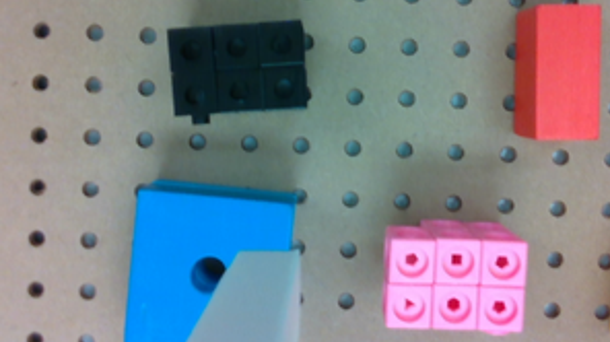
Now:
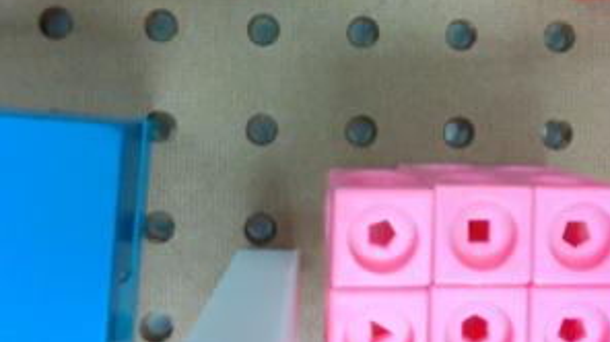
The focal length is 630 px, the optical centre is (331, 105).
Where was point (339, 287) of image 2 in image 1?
[391, 283]
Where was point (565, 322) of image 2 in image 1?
[495, 302]
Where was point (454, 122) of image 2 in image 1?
[451, 197]
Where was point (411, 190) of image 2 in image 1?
[425, 240]
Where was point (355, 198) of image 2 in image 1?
[400, 243]
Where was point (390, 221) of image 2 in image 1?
[415, 253]
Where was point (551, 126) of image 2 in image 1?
[503, 201]
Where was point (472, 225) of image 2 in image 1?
[453, 256]
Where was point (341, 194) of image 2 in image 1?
[393, 241]
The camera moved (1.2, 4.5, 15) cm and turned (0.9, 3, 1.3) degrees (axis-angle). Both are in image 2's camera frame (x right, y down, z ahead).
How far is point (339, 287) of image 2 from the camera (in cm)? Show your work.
Match in image 1: (391, 283)
Lens distortion: small
With the camera's turn undone = (391, 283) rotated by (-0.9, -3, -1.3) degrees = (362, 292)
Disparity in x = 362 - 339 = 23 px
Pixels from centre = 362 - 331 = 31 px
Depth = (focal length * move right - pixels from centre * move ahead) / disparity = (630 * 1.2 - 31 * 15) / 23 = (756 - 465) / 23 = 291 / 23 = 12.7 cm
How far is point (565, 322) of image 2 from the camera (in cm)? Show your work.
Match in image 1: (495, 302)
Lens distortion: small
With the camera's turn undone = (495, 302) rotated by (-0.9, -3, -1.3) degrees = (465, 307)
Disparity in x = 465 - 565 = -100 px
Pixels from centre = 465 - 331 = 134 px
Depth = (focal length * move right - pixels from centre * move ahead) / disparity = (630 * 1.2 - 134 * 15) / (-100) = (756 - 2010) / (-100) = -1254 / (-100) = 12.5 cm
